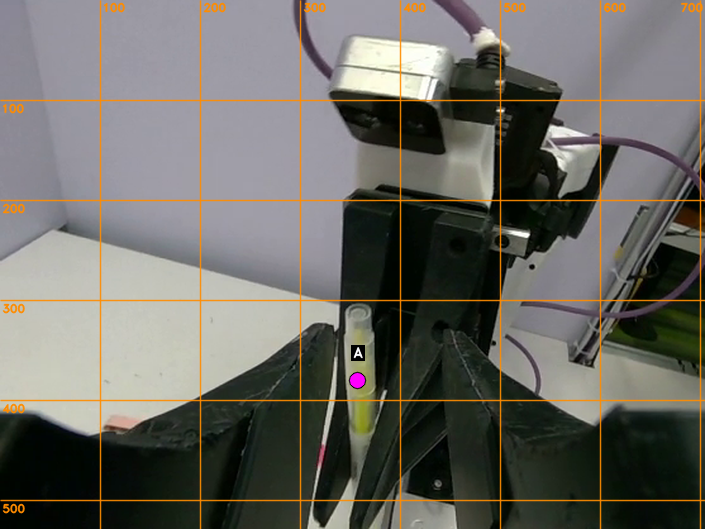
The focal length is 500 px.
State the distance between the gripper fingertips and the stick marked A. 2.1 cm.
